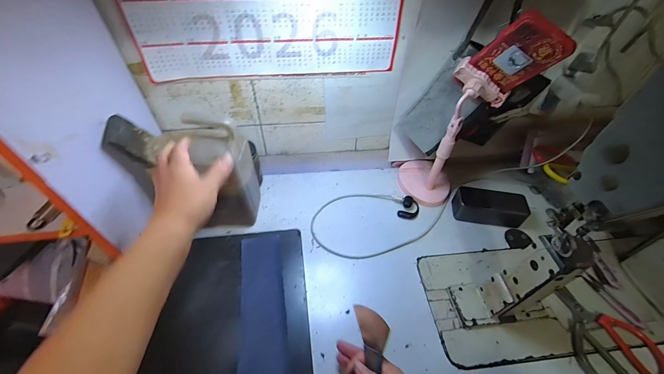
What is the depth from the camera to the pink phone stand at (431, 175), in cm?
54.9
